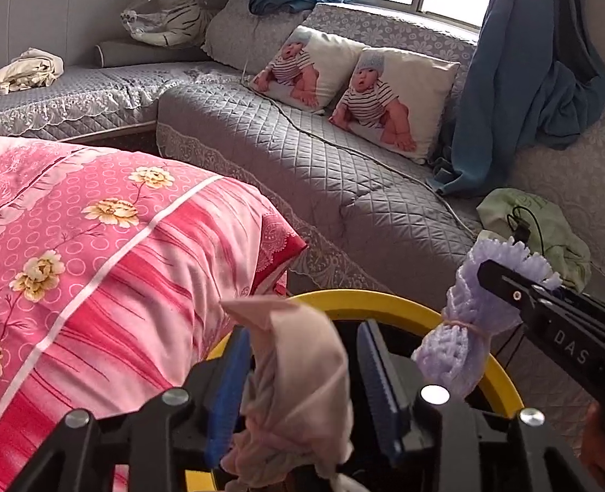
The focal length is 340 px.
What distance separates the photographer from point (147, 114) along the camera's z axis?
1188 mm

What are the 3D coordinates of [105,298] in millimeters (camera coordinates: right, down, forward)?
(-135, 35, 201)

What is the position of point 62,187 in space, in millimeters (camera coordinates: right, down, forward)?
(-244, -60, 275)

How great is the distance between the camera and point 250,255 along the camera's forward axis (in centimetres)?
37.4

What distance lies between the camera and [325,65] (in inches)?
45.67

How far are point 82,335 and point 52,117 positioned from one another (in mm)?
1219

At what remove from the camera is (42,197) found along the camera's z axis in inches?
10.23

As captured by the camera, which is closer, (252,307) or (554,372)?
(252,307)

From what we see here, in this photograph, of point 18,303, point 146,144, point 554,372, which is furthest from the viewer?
point 146,144

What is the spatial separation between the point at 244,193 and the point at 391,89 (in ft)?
2.70

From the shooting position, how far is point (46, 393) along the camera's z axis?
13.0cm

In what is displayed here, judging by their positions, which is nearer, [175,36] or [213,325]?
[213,325]

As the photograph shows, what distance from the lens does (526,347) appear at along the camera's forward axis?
466 mm

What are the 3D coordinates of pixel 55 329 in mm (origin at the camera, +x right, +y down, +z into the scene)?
(-151, 50, 160)

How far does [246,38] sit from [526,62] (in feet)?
4.75

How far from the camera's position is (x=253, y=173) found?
84.7cm

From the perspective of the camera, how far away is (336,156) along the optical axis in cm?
83.6

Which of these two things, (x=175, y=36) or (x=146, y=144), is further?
(x=175, y=36)

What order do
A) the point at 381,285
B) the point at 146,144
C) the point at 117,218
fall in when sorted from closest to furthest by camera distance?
1. the point at 117,218
2. the point at 381,285
3. the point at 146,144

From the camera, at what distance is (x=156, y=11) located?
4.948 feet

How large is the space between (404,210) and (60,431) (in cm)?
67.9

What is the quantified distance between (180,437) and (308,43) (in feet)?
4.70

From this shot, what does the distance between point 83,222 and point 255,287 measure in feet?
0.79
